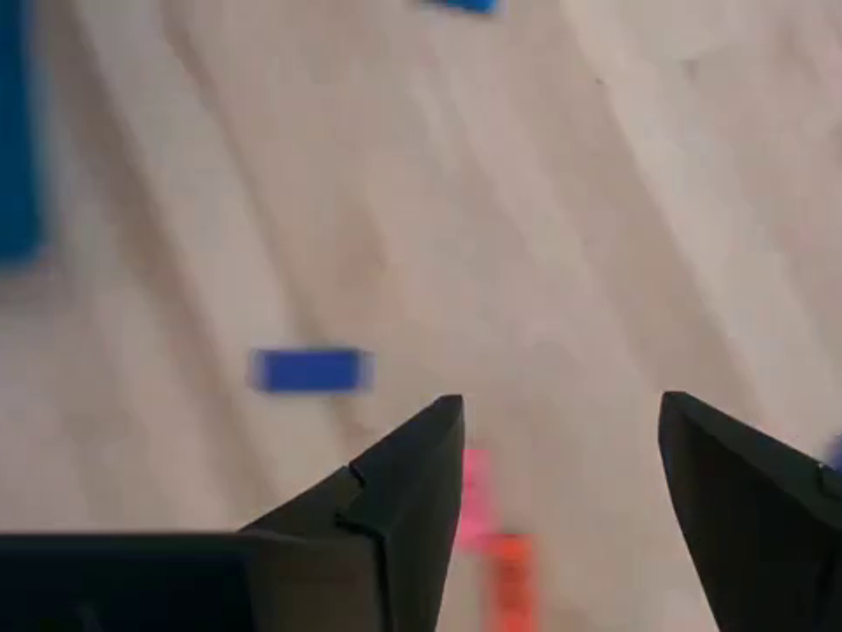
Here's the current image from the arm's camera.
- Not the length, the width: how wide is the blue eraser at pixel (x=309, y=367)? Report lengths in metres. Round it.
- 0.02 metres
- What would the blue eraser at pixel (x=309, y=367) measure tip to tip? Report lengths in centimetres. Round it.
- 6 centimetres
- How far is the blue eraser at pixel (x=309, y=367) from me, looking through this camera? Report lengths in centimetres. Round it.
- 28 centimetres
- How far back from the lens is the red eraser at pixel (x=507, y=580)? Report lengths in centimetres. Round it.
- 27 centimetres
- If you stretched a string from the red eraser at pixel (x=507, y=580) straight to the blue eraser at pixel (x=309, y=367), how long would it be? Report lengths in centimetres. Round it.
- 14 centimetres
